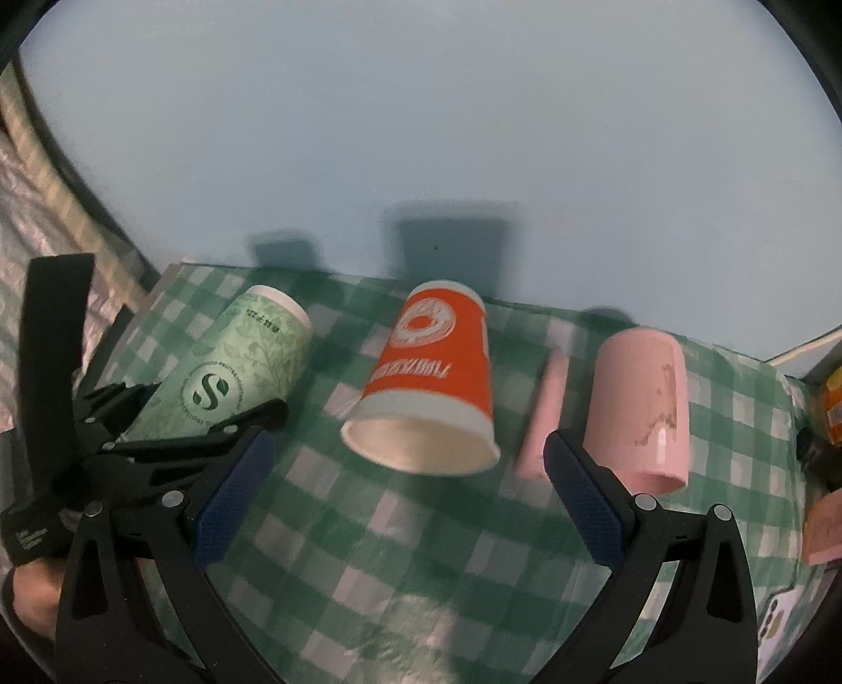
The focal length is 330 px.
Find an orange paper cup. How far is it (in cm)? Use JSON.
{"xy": [422, 414], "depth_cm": 14.0}
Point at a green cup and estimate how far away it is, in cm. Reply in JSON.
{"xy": [247, 359], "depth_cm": 16.1}
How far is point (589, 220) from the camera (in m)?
0.18
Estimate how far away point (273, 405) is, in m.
0.16
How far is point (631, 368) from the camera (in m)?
0.16
